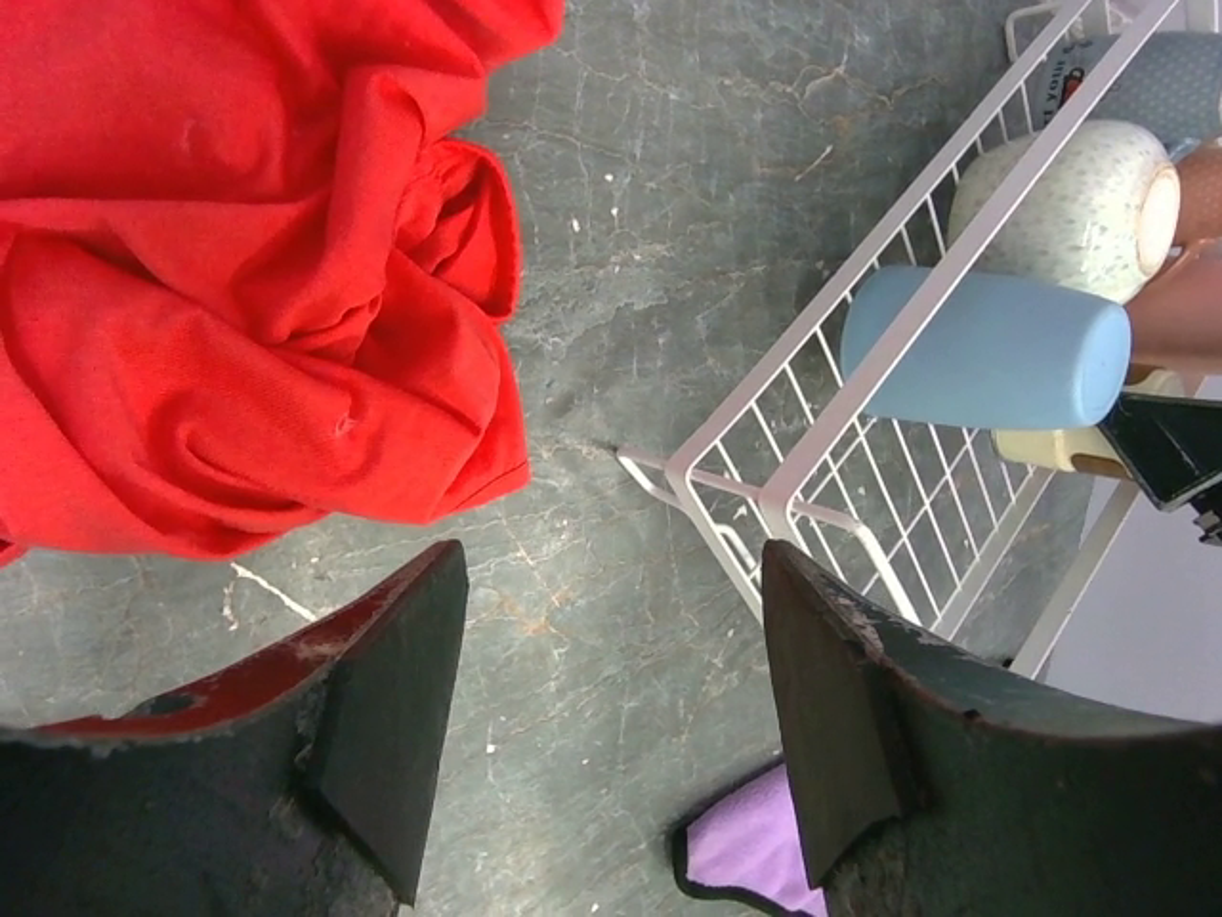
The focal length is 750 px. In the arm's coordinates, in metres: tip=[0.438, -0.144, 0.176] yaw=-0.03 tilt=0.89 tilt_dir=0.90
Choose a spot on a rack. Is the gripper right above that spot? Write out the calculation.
Rack: at (802, 469)
Spot straight below the gripper: (397, 458)
Error right in the picture ≈ 0.127 m
Error up in the picture ≈ -0.010 m
Picture right, in the arm's axes = (cos(yaw), sin(yaw)) = (cos(-0.03), sin(-0.03)) = (1.000, -0.030)
Picture up, in the arm's axes = (-sin(yaw), cos(yaw)) = (0.030, 1.000)
Move = error right * picture right + error up * picture up = 0.127 * (1.000, -0.030) + (-0.010) * (0.030, 1.000) = (0.127, -0.014) m
Goal = tip + move = (0.438, -0.144) + (0.127, -0.014) = (0.565, -0.158) m
Length of the move = sqrt(0.127^2 + (-0.014)^2) = 0.128 m
Lined up (within 0.02 m)? 0.128 >= 0.02, so no
